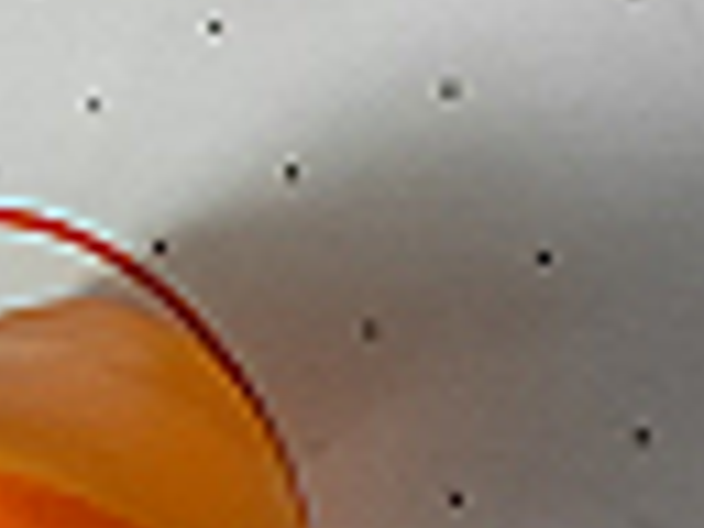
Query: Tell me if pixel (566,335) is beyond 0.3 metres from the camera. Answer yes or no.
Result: no
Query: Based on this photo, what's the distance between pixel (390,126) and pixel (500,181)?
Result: 0.017 metres
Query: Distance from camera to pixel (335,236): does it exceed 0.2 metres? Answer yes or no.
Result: no
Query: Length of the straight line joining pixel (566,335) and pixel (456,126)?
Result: 0.031 metres
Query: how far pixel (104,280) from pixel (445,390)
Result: 0.057 metres
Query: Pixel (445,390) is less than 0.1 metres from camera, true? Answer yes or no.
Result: no
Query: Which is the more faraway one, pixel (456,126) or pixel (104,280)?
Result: pixel (104,280)
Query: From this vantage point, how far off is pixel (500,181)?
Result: 0.139 metres
